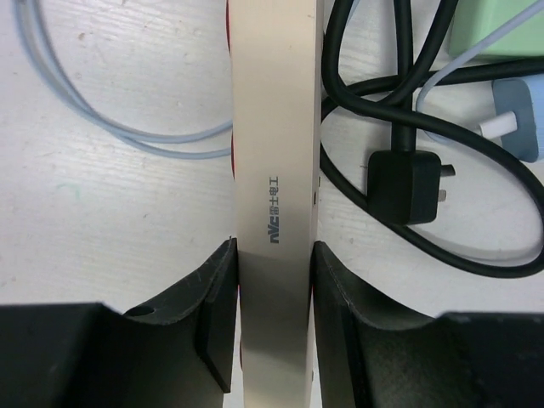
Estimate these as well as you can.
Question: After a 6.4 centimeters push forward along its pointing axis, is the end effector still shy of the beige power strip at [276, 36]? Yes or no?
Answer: no

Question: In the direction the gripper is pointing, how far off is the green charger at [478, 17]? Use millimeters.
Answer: 66 millimeters

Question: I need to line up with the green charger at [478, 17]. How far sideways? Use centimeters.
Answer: 8.4 centimeters to the right

